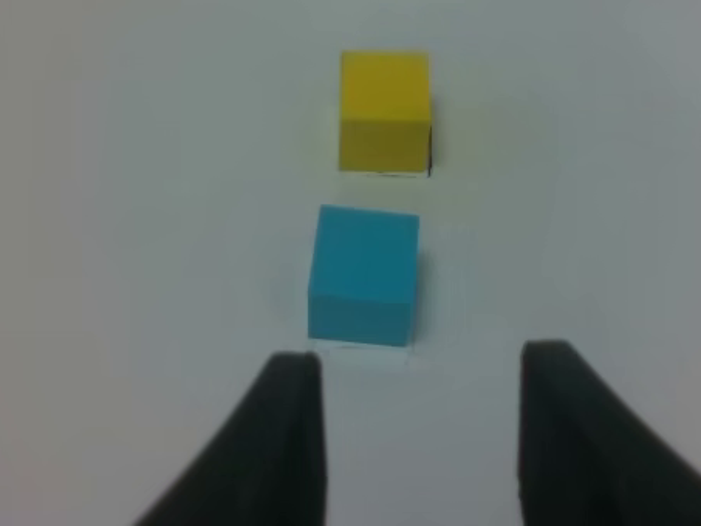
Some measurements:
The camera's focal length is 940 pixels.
how much further does the gripper need to advance to be level with the sky-blue block at pixel [364, 274]
Answer:
roughly 0.220 metres
What's the lateral misalignment of the sky-blue block at pixel [364, 274] relative to the jaws?
Answer:
left by 0.003 metres
Is the fingertip distance to the yellow cube at pixel [384, 84] shorter than 0.2 metres? Return a boolean.
Answer:
false
